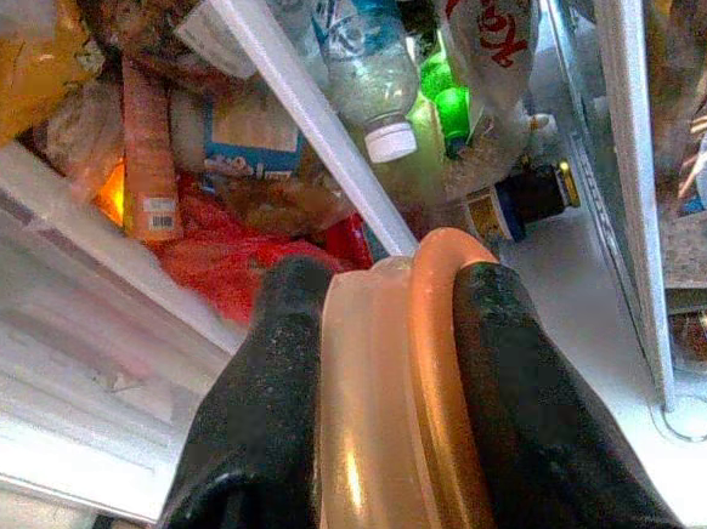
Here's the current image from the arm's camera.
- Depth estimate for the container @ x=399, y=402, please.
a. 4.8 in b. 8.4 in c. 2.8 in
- c
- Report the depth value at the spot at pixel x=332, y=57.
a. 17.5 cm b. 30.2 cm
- b
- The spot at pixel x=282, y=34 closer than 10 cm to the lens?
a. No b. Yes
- a
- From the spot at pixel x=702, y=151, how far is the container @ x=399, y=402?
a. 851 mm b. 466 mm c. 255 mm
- c
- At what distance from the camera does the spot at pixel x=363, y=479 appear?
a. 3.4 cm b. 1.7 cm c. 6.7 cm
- c
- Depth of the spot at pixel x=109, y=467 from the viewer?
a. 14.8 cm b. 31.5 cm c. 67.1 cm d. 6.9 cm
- c
